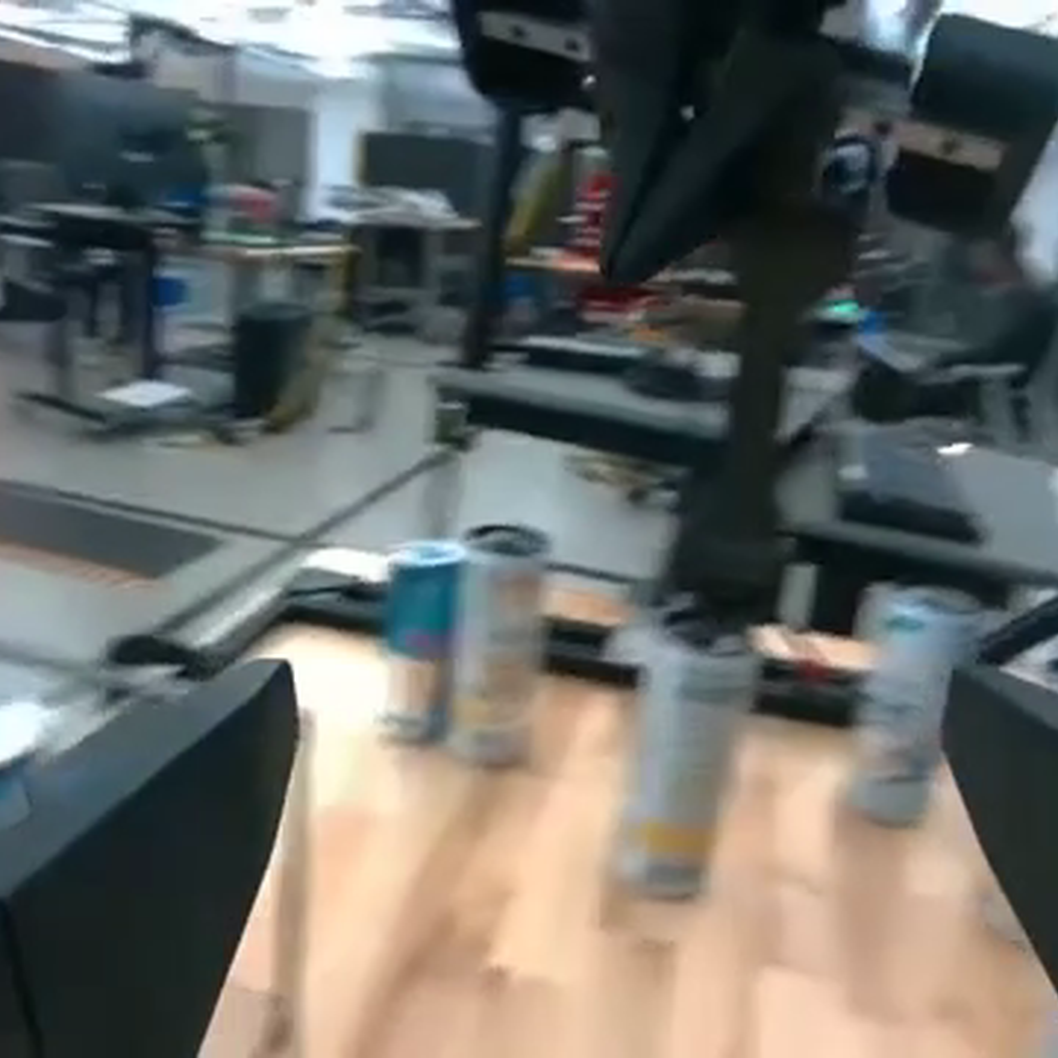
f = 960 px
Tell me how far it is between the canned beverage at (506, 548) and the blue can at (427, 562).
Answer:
5.4 cm
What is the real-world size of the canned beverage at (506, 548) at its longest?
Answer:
16.3 cm
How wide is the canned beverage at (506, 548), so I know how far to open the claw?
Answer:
5.6 cm
